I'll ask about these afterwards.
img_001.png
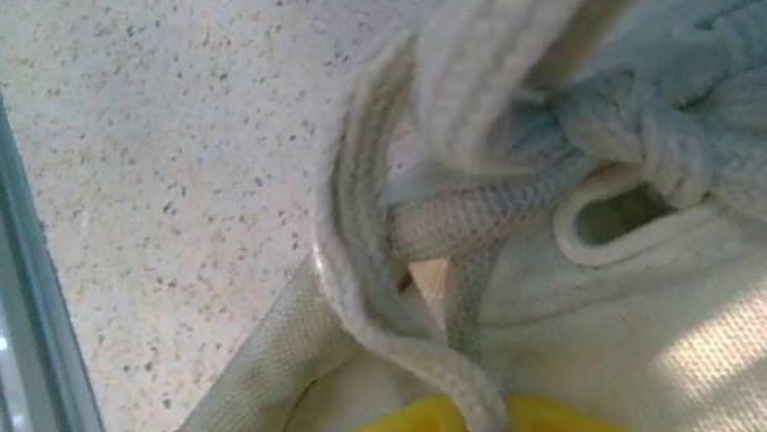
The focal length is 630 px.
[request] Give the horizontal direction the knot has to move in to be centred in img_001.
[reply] Left
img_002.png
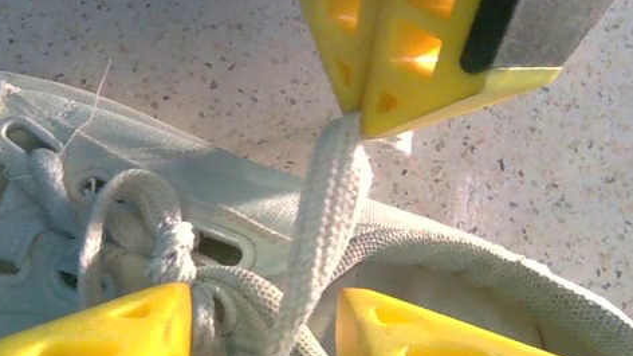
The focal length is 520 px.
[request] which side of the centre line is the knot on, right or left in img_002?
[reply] Left
